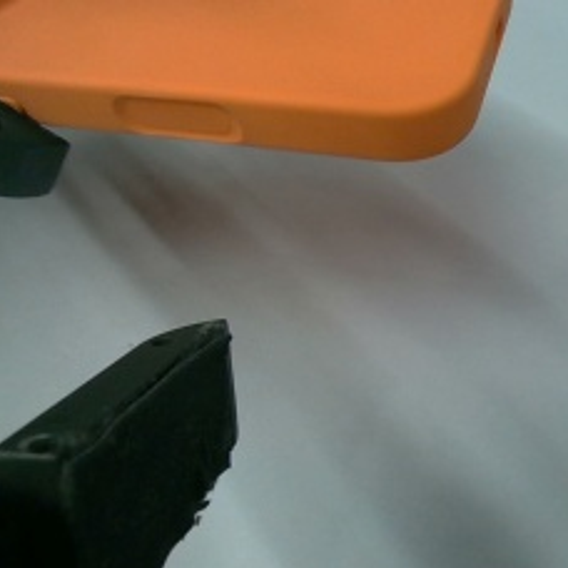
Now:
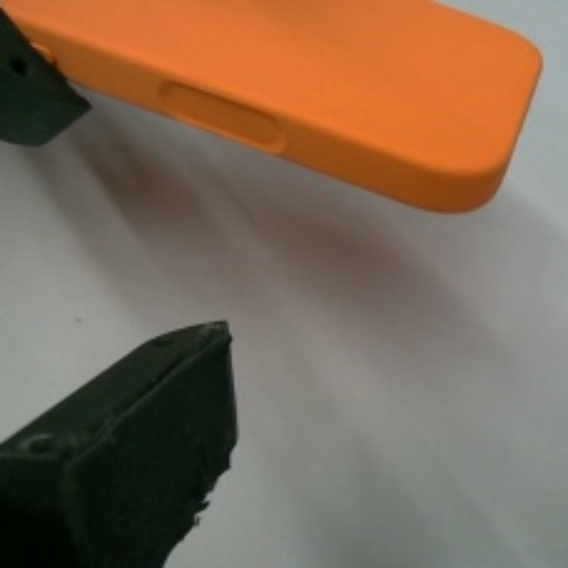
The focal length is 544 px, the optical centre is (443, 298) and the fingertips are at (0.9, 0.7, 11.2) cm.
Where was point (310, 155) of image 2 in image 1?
[265, 135]
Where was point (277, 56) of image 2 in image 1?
[224, 50]
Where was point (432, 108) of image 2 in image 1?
[384, 60]
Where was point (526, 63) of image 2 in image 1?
out of view
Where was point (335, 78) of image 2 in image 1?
[282, 57]
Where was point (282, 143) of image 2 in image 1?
[239, 130]
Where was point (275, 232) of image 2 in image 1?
[299, 224]
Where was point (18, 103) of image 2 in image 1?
[5, 157]
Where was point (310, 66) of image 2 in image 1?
[257, 51]
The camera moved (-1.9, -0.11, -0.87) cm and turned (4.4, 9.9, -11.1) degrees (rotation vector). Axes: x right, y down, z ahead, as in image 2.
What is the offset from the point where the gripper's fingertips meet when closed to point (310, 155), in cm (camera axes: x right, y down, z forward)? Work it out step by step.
In image 1: (265, 135)
Lens distortion: small
Corrected for the turn = (265, 135) rotated by (-4.4, -9.9, 11.1) degrees = (193, 128)
Disparity in x = 193 - 310 = -117 px
Pixels from centre = 193 - 443 = -250 px
Depth = (focal length * move right - pixels from centre * move ahead) / disparity = (544 * (-1.9) - (-250) * (-0.87)) / (-117) = (-1033.6 - 217.5) / (-117) = -1251.1 / (-117) = 10.7 cm
Right of the camera = (x - centre x) * depth / focal length = (310 - 443) * 10.7 / 544 = -2.6 cm
Down from the camera = (y - centre y) * depth / focal length = (155 - 298) * 10.7 / 544 = -2.8 cm
Offset = (right, down, depth) - fingertips = (-2.6, -2.8, 10.7) - (0.9, 0.7, 11.2) = (-3.5, -3.5, -0.5) cm
Between the fingers? no
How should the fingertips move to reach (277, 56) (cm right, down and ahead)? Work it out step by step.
In image 1: (224, 50)
Lens distortion: small
Corrected for the turn = (224, 50) rotated by (-4.4, -9.9, 11.1) degrees = (169, 33)
Disparity in x = 169 - 277 = -108 px
Pixels from centre = 169 - 443 = -274 px
Depth = (focal length * move right - pixels from centre * move ahead) / disparity = (544 * (-1.9) - (-274) * (-0.87)) / (-108) = (-1033.6 - 238.38) / (-108) = -1271.98 / (-108) = 11.8 cm
Right of the camera = (x - centre x) * depth / focal length = (277 - 443) * 11.8 / 544 = -3.6 cm
Down from the camera = (y - centre y) * depth / focal length = (56 - 298) * 11.8 / 544 = -5.2 cm
Offset = (right, down, depth) - fingertips = (-3.6, -5.2, 11.8) - (0.9, 0.7, 11.2) = (-4.5, -5.9, 0.6) cm
Between the fingers? no
